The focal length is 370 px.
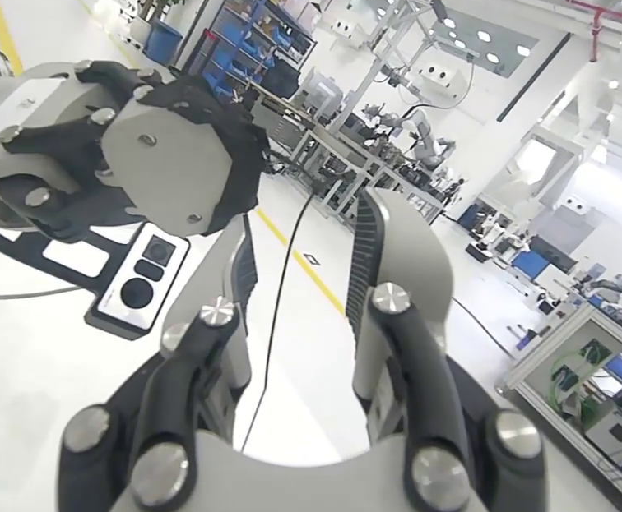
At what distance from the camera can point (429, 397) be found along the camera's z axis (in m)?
0.068

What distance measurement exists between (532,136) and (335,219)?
166.07 inches

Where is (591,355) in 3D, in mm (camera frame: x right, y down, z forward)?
(1946, 664, 2678)

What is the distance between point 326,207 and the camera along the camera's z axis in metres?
4.082

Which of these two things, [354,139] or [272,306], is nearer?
[272,306]

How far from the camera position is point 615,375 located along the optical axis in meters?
2.824

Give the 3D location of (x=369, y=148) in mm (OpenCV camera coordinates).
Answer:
(670, -1257, 4094)

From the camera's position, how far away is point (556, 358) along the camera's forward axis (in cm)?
277.7

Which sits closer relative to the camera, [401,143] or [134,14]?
[401,143]

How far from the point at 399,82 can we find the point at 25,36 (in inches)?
147.42

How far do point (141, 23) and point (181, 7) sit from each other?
1.931 ft

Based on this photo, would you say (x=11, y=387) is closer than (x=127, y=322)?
No

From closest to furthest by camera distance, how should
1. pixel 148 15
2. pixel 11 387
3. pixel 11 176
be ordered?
pixel 11 176 → pixel 11 387 → pixel 148 15

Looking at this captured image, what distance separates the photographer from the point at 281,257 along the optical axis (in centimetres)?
257.1

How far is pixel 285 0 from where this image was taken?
14.547 ft

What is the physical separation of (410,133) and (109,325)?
4023 millimetres

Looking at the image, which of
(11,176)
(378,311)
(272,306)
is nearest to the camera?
(378,311)

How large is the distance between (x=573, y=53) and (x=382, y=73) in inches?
136.33

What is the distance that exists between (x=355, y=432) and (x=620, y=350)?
2.114 m

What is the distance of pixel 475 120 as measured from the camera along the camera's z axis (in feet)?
19.964

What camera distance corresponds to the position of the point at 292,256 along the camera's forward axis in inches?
106.47

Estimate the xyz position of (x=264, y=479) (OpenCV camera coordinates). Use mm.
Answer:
(-7, 35, 62)

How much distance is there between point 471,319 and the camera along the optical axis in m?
4.026
